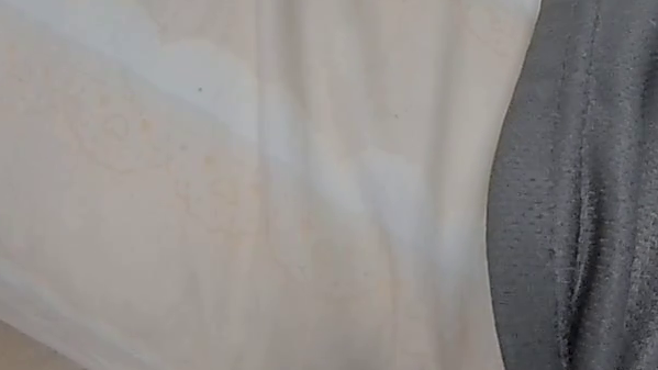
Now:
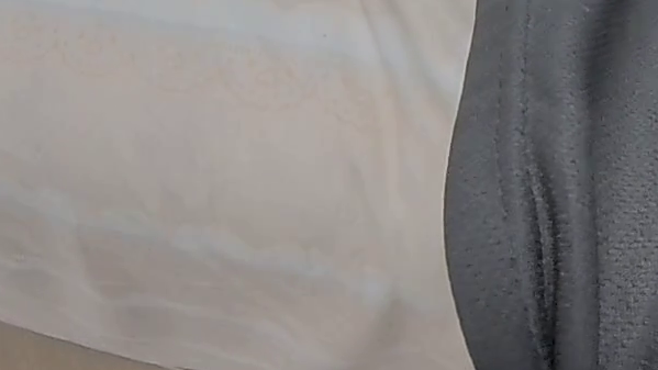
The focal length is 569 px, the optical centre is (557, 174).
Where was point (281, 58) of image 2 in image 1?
[141, 104]
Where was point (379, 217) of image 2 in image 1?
[213, 337]
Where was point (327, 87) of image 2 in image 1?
[185, 159]
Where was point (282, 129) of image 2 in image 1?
[120, 197]
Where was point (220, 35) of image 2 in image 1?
[80, 52]
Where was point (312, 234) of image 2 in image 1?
[136, 327]
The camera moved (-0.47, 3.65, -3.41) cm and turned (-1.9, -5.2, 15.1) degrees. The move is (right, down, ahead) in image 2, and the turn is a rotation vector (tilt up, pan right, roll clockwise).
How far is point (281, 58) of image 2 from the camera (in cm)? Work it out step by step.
In image 1: (141, 104)
Lens distortion: too large to triangulate
Depth ≈ 14.9 cm
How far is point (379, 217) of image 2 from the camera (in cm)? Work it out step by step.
In image 1: (213, 337)
Lens distortion: too large to triangulate
Depth ≈ 15.0 cm
